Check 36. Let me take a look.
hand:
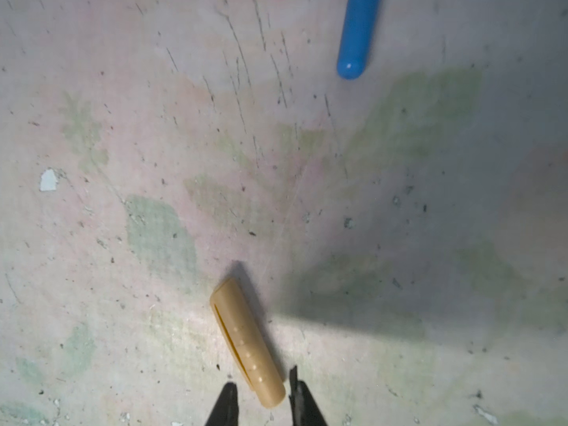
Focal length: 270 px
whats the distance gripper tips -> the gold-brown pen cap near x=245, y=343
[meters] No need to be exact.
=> 0.03
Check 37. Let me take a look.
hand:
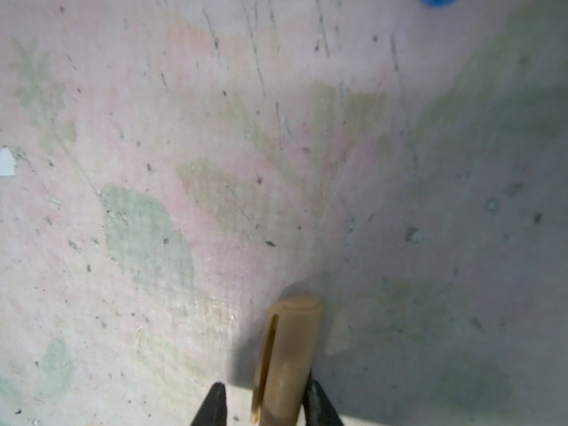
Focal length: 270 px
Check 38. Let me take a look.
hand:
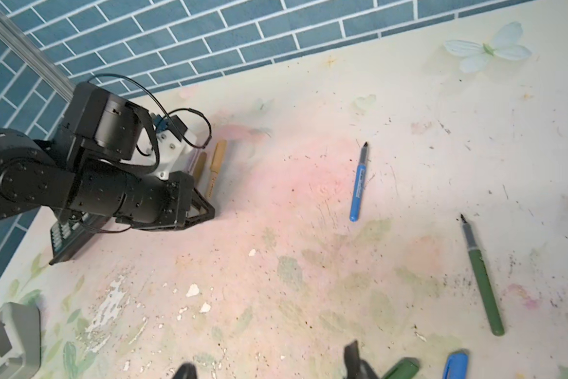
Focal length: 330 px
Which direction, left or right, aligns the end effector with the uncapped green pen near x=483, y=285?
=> right
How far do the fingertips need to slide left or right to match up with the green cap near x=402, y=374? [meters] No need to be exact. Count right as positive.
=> 0.13
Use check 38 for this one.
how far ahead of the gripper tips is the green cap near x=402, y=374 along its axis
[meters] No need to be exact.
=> 0.15
